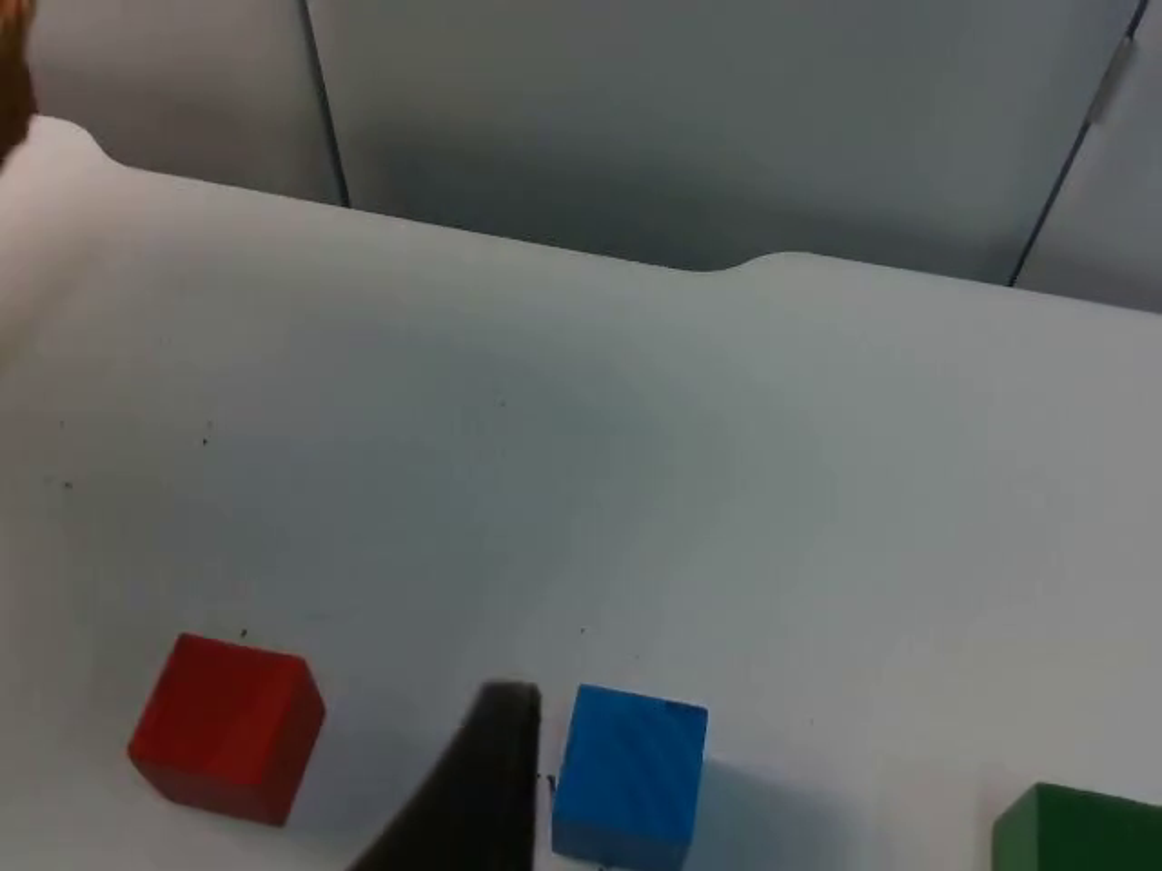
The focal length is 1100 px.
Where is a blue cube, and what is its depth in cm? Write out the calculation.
Position in the image: (629, 770)
Endpoints: (560, 768), (697, 794)
Span in the image = sqrt((697 - 560)^2 + (794 - 768)^2) = 139 px
True span: about 4.9 cm
Distance from the camera = focal length * true span / span in the image = 1100 * 4.9 / 139 = 38.8 cm
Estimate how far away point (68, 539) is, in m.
0.503
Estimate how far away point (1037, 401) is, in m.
0.559
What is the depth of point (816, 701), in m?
0.463
